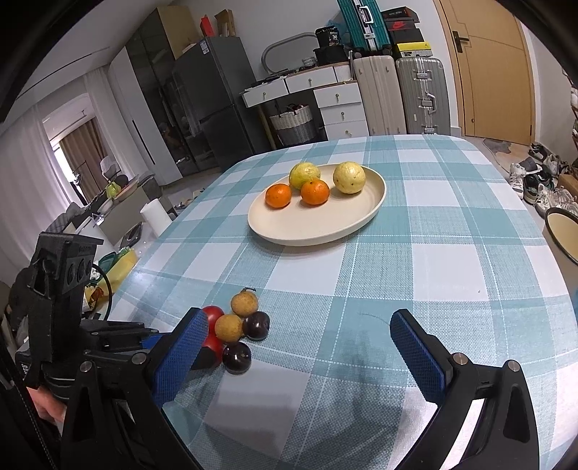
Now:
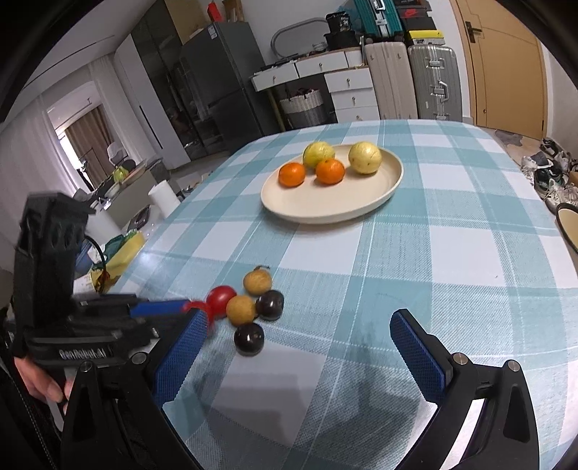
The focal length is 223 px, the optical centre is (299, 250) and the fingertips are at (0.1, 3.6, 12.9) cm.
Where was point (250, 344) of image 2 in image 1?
[238, 363]
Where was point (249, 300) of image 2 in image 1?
[237, 319]
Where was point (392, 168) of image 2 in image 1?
[376, 187]
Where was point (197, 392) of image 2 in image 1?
[189, 407]
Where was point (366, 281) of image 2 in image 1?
[349, 301]
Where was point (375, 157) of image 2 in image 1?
[359, 177]
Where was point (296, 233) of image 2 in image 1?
[282, 255]
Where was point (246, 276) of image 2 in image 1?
[233, 298]
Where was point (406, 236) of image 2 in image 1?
[389, 255]
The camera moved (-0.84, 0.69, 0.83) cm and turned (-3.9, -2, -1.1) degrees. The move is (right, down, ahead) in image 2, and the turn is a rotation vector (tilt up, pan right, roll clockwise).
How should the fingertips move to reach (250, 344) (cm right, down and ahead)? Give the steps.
In image 1: (238, 363)
Lens distortion: too large to triangulate
Depth by eye ≈ 16.3 cm
Right of the camera ≈ -3.9 cm
Down from the camera ≈ 7.5 cm
From the fingertips = (right, down, depth) − fingertips = (-3.9, 7.5, 16.3) − (0.1, 3.6, 12.9) = (-4.0, 3.9, 3.4) cm
Between the fingers? no
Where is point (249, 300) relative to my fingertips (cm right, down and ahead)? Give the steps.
In image 1: (237, 319)
Lens distortion: small
Without the rotation = (237, 319) rotated by (3.9, 2, 1.1) degrees = (245, 301)
Parallax in x = 245 − 249 = -4 px, too small to triangulate
Depth by eye ≈ 19.1 cm
Right of the camera ≈ -4.4 cm
Down from the camera ≈ 4.4 cm
From the fingertips = (right, down, depth) − fingertips = (-4.4, 4.4, 19.1) − (0.1, 3.6, 12.9) = (-4.5, 0.8, 6.2) cm
Between the fingers? no
